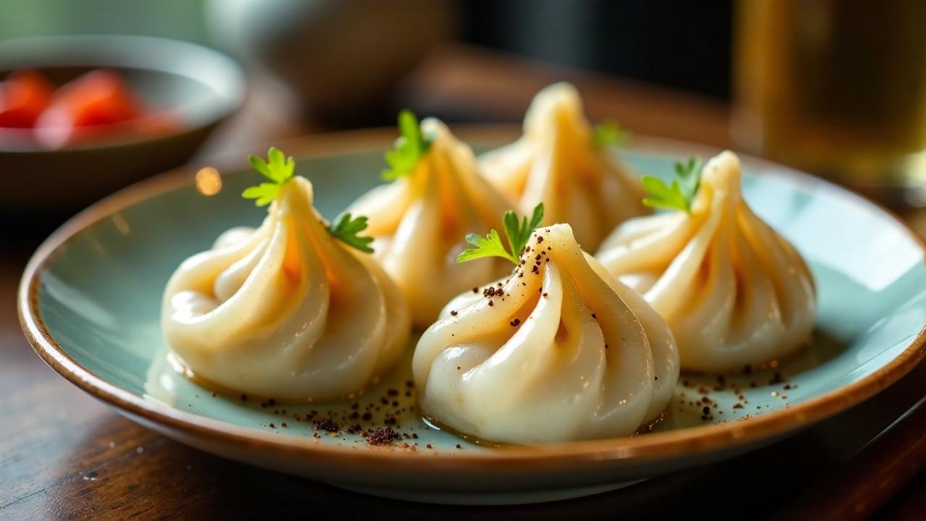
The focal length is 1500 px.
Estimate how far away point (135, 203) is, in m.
0.425
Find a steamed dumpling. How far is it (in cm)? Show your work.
Pixel: (548, 352)
Opposite edges: (412, 367), (673, 339)
Span in pixels = sqrt((673 - 412)**2 + (367 - 339)**2) = 262 px
Actual span ~ 5.9 cm
Depth = focal length * actual span / span in pixels = 1500 * 5.9 / 262 = 33.8 cm
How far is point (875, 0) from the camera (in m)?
0.483
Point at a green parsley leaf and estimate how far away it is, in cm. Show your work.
Pixel: (495, 239)
Opposite edges: (457, 261), (542, 217)
Span in pixels = sqrt((542 - 457)**2 + (261 - 217)**2) = 96 px
Actual span ~ 2.2 cm
Depth = focal length * actual span / span in pixels = 1500 * 2.2 / 96 = 34.4 cm
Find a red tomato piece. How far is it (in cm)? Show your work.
Pixel: (87, 109)
Opposite edges: (36, 132), (131, 90)
Span in pixels = sqrt((131 - 36)**2 + (132 - 90)**2) = 104 px
Actual span ~ 3.5 cm
Depth = focal length * actual span / span in pixels = 1500 * 3.5 / 104 = 50.5 cm
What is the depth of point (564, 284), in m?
0.338
